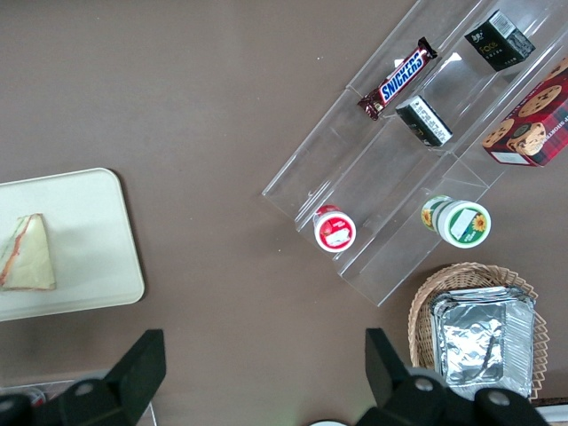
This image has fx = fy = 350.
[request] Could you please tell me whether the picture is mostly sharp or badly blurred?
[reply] Mostly sharp
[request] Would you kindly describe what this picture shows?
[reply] A brown-grey surface seen from above holds a sandwich on a pale tray, a clear rack with packaged items and tubs, and a wicker basket with a foil-wrapped item, with black gripper parts at the bottom edge.
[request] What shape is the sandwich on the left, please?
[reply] Roughly triangular
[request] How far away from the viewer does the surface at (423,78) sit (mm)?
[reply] 502
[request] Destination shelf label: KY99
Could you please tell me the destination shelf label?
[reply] KY99
